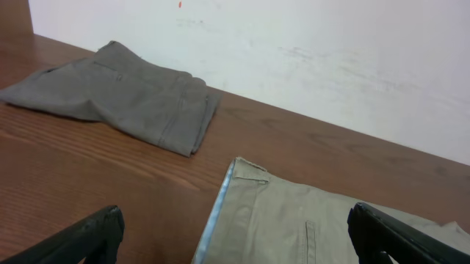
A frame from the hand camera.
To touch the beige cloth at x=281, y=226, the robot must shift its gripper 0.056 meters to the right, 0.162 meters down and 0.143 meters forward.
